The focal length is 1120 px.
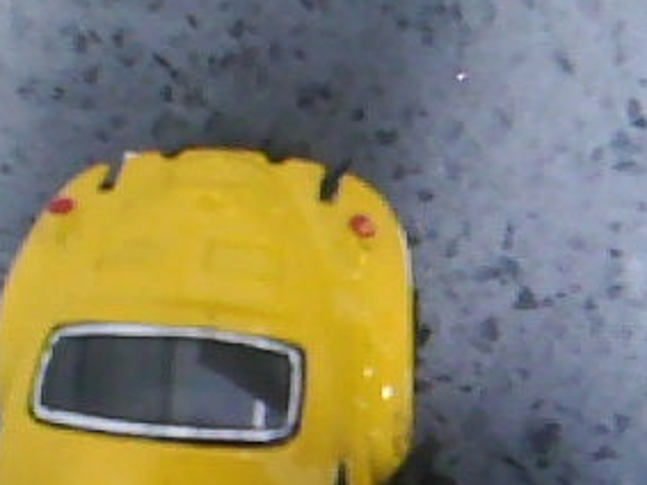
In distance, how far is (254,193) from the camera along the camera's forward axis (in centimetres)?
11.7

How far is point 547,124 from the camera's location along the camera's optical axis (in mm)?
128

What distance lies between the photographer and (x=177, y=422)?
10.3cm

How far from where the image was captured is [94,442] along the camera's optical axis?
103 millimetres

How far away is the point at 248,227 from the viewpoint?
11.4cm

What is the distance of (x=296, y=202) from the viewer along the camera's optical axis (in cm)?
11.8

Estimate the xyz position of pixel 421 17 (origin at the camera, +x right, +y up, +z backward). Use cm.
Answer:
(1.1, 2.5, -12.8)

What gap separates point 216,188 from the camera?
11.7 cm

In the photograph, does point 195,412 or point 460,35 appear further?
point 460,35

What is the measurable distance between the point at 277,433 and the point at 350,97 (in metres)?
0.045

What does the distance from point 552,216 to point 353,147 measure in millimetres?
23

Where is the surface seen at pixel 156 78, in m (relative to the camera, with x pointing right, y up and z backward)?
(-0.020, 0.020, -0.134)

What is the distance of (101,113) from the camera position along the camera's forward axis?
5.36 inches

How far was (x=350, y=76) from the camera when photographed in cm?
13.1

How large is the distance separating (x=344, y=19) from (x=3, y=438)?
6.0 cm

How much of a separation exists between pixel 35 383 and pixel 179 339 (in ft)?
0.049

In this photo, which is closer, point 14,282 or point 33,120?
point 14,282

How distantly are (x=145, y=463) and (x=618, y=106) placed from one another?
2.51 inches

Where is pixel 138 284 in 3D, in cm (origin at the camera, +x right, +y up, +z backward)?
(-1.8, -0.4, -10.9)

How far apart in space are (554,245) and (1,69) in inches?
2.74
